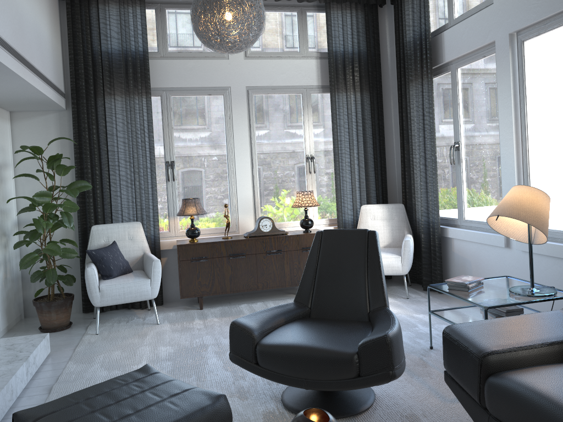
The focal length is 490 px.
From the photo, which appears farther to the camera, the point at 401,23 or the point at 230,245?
the point at 401,23

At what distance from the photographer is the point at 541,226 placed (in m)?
2.55

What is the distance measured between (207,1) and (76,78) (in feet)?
6.34

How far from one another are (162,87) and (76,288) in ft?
6.80

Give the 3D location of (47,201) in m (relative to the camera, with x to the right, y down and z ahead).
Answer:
(-1.79, 0.08, 3.72)

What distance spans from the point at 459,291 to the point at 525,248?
89cm

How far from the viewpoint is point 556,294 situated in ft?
8.71

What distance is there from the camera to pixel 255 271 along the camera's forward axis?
445 cm

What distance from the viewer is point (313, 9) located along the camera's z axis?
16.6 feet

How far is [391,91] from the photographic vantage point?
5257mm

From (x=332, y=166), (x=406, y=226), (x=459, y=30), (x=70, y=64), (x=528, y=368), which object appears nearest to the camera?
(x=528, y=368)

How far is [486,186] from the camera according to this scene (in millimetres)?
3963

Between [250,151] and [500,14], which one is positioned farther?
[250,151]

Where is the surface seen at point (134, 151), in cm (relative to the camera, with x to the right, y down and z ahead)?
(-136, -37, 451)

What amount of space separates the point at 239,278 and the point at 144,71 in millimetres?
2120

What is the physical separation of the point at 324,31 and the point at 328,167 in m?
1.43

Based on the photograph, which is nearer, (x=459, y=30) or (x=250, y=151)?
(x=459, y=30)

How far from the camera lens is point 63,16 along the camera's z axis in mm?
4517

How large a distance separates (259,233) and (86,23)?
2483 mm

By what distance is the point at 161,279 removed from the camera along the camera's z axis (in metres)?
4.63

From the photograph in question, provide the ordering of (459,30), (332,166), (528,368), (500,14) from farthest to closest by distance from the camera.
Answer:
(332,166)
(459,30)
(500,14)
(528,368)

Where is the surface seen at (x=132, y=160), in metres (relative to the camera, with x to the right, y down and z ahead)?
(-1.39, -0.29, 4.54)

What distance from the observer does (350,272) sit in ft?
8.98
